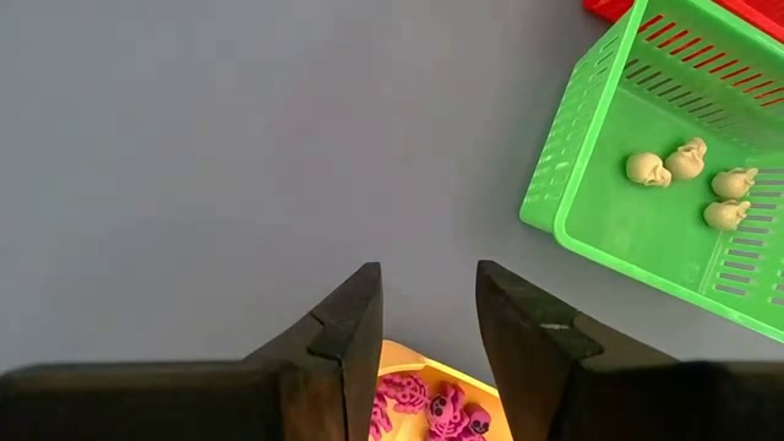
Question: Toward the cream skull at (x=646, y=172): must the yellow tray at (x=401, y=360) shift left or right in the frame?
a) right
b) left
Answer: a

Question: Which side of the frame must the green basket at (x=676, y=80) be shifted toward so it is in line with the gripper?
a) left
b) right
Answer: a

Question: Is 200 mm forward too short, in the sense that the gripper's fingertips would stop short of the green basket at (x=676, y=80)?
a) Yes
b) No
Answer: b

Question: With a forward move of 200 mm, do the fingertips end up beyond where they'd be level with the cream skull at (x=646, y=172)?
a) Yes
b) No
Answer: a

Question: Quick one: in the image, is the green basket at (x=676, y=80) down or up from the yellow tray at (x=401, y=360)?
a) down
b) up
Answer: b

